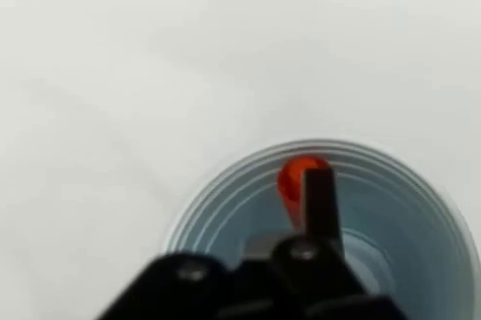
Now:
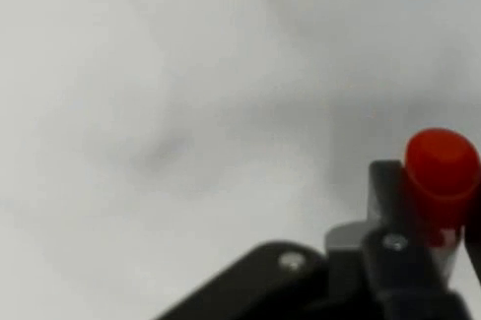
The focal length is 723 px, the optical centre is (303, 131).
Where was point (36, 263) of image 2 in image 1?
out of view
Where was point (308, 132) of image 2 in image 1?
out of view
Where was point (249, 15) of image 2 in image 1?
out of view
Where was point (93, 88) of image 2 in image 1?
out of view
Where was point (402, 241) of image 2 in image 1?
on the gripper
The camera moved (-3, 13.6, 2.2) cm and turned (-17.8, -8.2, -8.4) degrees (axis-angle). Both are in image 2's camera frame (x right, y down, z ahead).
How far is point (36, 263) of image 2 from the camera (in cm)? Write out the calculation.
Same point in image 1: out of view, so can't triangulate
Depth by eye: about 36.3 cm
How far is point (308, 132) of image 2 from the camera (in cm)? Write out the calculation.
Same point in image 1: out of view, so can't triangulate
Depth by eye: about 33.0 cm
